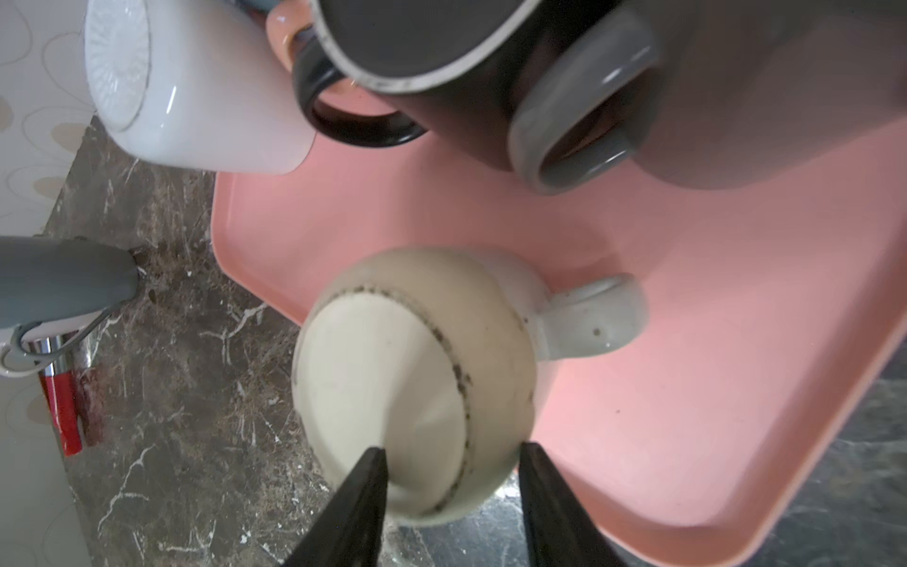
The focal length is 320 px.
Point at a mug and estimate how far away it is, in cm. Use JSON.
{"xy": [436, 335], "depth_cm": 8.2}
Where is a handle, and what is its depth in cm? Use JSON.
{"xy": [615, 50], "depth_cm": 6.4}
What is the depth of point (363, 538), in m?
0.077
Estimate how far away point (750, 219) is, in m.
0.124
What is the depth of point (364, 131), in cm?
15.5
